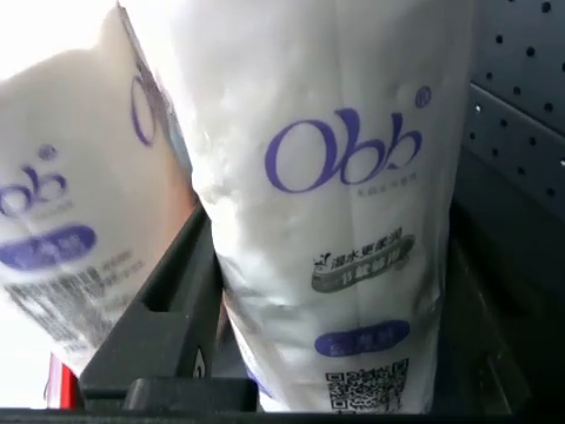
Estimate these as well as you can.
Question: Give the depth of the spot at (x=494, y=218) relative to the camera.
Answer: 24.5 centimetres.

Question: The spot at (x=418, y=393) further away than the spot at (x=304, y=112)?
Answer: Yep.

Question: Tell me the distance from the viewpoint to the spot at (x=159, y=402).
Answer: 6.3 centimetres.

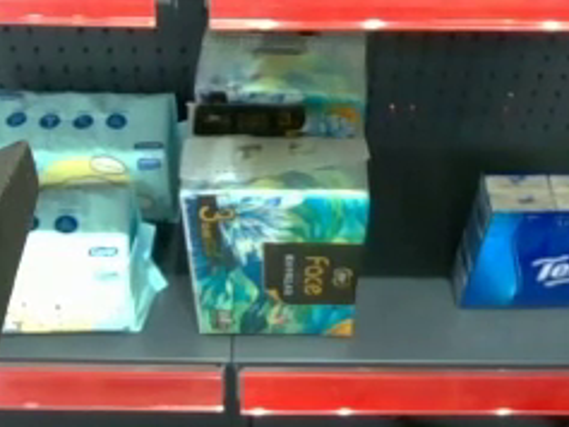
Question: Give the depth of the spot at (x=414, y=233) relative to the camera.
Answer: 75.4 centimetres.

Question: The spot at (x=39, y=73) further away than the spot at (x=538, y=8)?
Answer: Yep.

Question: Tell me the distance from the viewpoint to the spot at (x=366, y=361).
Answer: 66.1 centimetres.

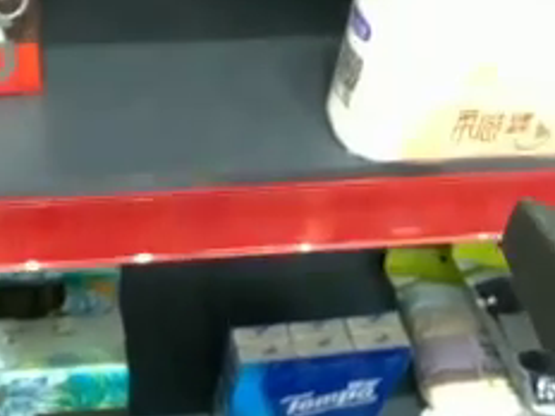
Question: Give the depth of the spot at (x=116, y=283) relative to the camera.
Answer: 62.9 centimetres.

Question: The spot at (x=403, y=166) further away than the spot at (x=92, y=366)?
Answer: Nope.

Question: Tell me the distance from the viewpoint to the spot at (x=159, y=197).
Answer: 41.3 centimetres.

